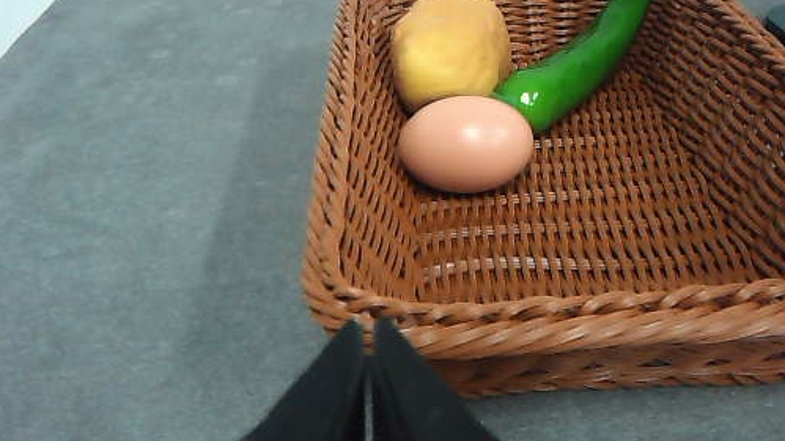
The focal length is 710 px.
* **the egg at (466,144) real width:** 59mm
* **the wicker basket at (593,262) distance from the egg at (466,144):** 71mm
* **distance camera to the green chili pepper at (587,49):** 369mm
